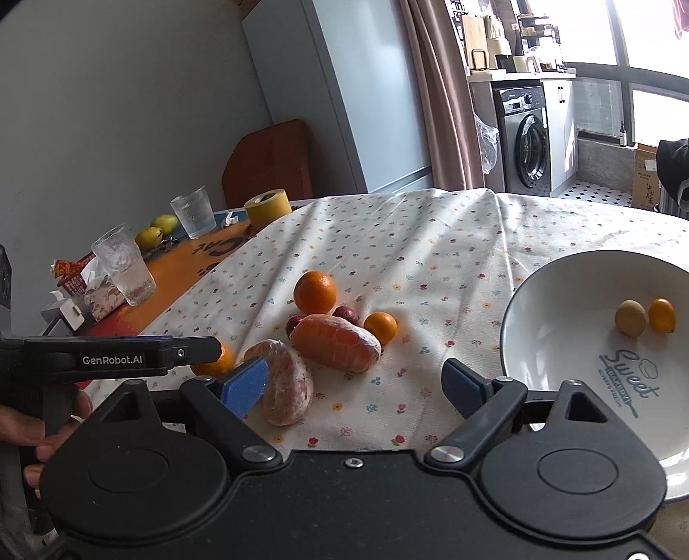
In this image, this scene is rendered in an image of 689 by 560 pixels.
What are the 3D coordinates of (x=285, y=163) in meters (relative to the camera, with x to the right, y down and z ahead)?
(-0.241, -0.426, 1.064)

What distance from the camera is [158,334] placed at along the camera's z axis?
34.6 cm

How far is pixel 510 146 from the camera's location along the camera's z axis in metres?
1.375

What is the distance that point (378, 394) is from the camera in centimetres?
21.3

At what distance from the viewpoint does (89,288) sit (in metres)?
0.439

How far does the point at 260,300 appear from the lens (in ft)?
1.148

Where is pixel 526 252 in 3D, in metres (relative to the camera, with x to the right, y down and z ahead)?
(0.179, -0.033, 0.298)

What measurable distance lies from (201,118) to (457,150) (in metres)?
1.026

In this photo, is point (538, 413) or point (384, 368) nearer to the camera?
point (538, 413)

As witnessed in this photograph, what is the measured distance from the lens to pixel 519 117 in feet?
4.422

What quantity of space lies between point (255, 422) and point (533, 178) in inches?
74.88

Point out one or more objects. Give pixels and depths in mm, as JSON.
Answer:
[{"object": "bowl", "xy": [555, 280], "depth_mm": 208}]

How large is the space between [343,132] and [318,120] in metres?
0.132

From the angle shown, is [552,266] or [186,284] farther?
[186,284]

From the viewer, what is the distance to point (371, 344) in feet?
0.744

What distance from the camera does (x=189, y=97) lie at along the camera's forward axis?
101.2 centimetres

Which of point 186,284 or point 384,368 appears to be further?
point 186,284

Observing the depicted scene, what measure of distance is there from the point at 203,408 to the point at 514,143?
5.722ft
